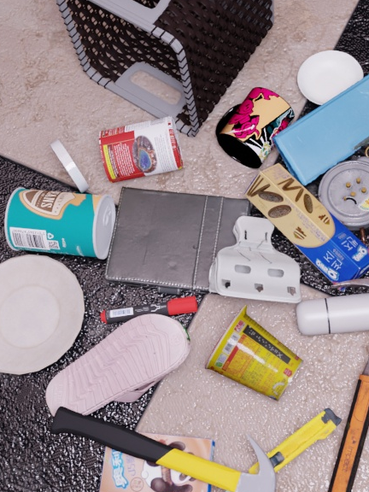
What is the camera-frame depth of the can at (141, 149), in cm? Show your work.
Edge pixels: (101, 156), (177, 140)
True size across the line of sight ≈ 12.3 cm
Size in pixels = √((177 − 101)² + (156 − 140)²) = 78 px
Focal length ≈ 780 px
Depth = focal length × true size ÷ size in pixels = 780 × 12.3 ÷ 78 = 123.0 cm
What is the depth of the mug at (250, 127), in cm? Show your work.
Edge pixels: (276, 92), (231, 157)
True size across the line of sight ≈ 12.4 cm
Size in pixels = √((276 − 231)² + (157 − 92)²) = 79 px
Depth = focal length × true size ÷ size in pixels = 780 × 12.4 ÷ 79 = 122.4 cm
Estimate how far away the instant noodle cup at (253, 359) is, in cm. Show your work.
Edge pixels: (222, 336), (291, 378)
True size across the line of sight ≈ 11.3 cm
Size in pixels = √((291 − 222)² + (378 − 336)²) = 81 px
Depth = focal length × true size ÷ size in pixels = 780 × 11.3 ÷ 81 = 108.8 cm
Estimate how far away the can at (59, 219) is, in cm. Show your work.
Edge pixels: (4, 216), (114, 228)
True size across the line of sight ≈ 17.1 cm
Size in pixels = √((114 − 4)² + (228 − 216)²) = 111 px
Depth = focal length × true size ÷ size in pixels = 780 × 17.1 ÷ 111 = 120.2 cm
